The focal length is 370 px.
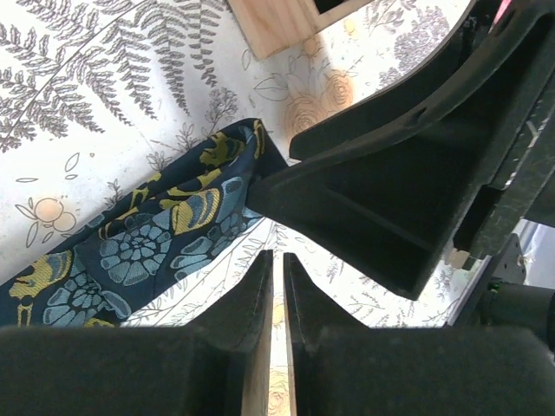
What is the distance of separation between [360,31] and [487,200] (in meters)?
0.193

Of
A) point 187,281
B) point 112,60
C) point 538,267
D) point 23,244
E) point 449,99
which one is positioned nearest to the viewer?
point 449,99

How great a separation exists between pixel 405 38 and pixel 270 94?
16.1 cm

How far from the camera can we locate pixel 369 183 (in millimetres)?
138

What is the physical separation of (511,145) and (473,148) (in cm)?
1.1

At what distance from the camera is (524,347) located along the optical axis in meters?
0.032

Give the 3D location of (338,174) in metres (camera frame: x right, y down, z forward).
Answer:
(0.023, -0.013, 0.141)

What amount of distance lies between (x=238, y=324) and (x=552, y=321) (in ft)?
1.207

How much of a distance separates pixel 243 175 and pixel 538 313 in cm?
33.4

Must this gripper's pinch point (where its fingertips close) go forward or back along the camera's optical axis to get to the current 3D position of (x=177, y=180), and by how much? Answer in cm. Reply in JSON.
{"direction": "forward", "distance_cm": 2.6}

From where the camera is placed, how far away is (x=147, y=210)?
15.8cm

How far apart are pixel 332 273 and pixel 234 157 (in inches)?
4.61

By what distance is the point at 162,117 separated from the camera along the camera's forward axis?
7.21 inches

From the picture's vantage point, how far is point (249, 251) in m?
0.214

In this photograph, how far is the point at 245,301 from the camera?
0.095m

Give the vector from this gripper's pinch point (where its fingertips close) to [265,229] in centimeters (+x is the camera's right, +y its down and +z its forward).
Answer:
(-0.8, -0.8, 7.3)

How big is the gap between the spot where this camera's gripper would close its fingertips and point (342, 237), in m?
0.027

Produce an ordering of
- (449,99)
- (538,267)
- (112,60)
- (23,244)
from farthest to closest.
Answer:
(538,267), (112,60), (23,244), (449,99)

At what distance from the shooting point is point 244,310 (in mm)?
88

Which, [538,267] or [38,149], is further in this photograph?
[538,267]

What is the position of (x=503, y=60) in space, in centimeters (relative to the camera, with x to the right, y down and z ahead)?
(5.9, -3.8, 9.5)

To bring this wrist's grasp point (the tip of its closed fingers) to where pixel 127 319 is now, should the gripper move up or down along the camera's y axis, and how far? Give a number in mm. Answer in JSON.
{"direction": "down", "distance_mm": 31}

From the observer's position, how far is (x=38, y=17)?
15.2 centimetres

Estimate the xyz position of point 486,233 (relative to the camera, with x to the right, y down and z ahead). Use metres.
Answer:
(0.077, 0.009, 0.134)

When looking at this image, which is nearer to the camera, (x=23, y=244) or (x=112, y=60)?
(x=23, y=244)

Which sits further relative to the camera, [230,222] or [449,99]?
[230,222]

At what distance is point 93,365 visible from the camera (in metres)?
0.032
